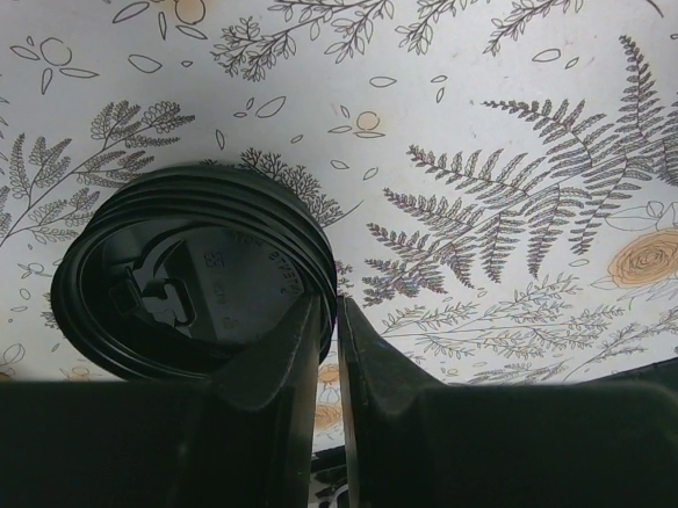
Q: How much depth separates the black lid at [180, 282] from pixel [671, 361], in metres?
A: Around 0.135 meters
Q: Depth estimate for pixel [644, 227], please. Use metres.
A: Around 0.200 meters
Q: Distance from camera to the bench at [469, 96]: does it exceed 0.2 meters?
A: Nope
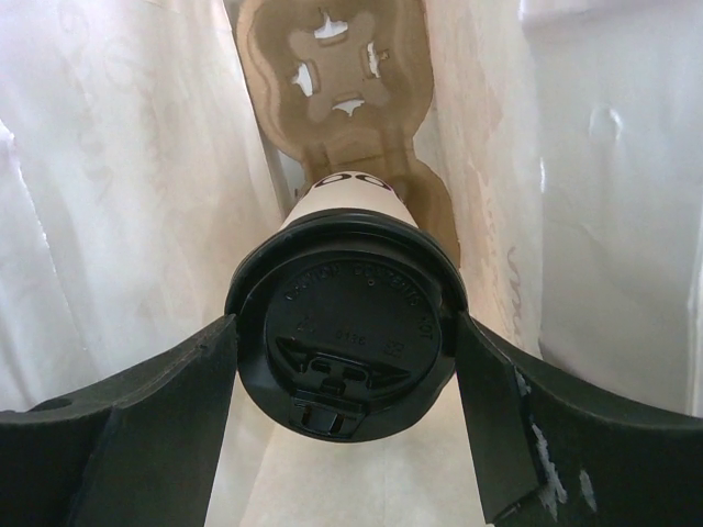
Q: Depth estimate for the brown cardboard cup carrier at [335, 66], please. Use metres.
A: Around 0.243 meters
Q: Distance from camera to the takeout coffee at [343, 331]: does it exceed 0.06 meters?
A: Yep
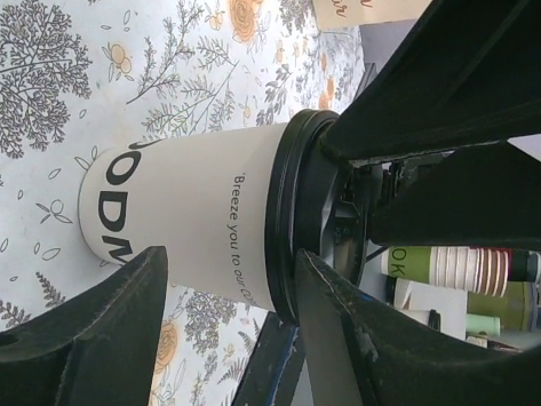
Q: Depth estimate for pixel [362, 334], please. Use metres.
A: Around 0.081 meters
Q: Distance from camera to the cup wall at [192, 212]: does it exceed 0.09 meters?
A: Yep
